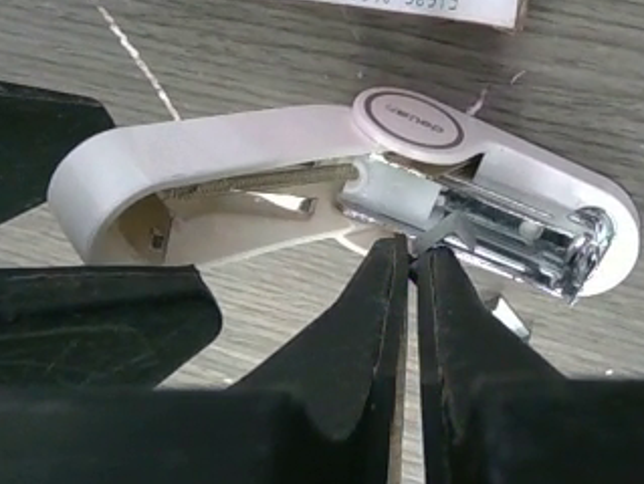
Of point x=87, y=357 and point x=247, y=17, which is a longer way from the camera?
Answer: point x=247, y=17
What's the range from the camera to point x=614, y=117? (in inches) No need to be exact.
Answer: 6
Point x=101, y=119 nearer to the lens than point x=124, y=222?
Answer: No
